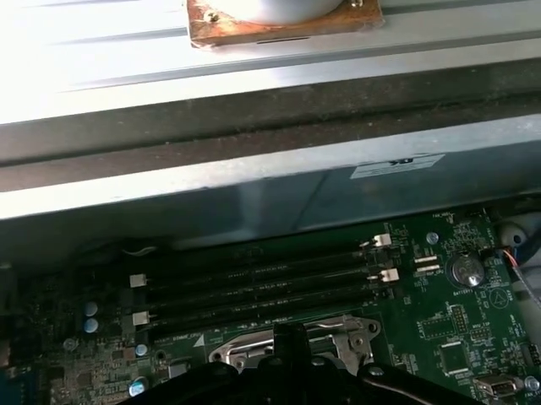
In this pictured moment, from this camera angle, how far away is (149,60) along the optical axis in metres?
0.26

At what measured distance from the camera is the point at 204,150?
6.4 cm

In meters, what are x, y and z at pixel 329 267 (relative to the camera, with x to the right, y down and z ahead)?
(0.036, 0.038, 0.206)

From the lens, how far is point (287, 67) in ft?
0.86

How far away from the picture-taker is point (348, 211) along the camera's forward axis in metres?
0.18

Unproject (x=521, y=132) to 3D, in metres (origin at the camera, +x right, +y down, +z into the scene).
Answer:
(0.053, -0.016, 0.070)

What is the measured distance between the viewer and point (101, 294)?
198 millimetres

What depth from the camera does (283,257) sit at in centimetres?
20.7

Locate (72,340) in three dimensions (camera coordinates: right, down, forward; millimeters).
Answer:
(-113, 77, 189)

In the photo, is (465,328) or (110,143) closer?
(110,143)

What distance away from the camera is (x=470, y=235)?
218 mm

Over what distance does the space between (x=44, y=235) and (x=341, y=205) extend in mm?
130

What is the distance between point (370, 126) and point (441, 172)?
81mm

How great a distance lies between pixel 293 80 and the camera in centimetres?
26.0

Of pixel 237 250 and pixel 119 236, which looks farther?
pixel 237 250

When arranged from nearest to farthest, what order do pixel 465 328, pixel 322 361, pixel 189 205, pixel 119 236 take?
pixel 322 361
pixel 189 205
pixel 119 236
pixel 465 328

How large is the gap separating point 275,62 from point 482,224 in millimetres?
192

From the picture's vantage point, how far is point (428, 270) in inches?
8.30

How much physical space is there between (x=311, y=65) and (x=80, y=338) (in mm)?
248

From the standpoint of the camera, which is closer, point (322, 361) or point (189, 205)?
point (322, 361)

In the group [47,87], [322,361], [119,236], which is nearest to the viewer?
[322,361]

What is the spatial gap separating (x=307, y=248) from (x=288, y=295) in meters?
0.03

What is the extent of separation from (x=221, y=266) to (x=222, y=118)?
0.15 metres
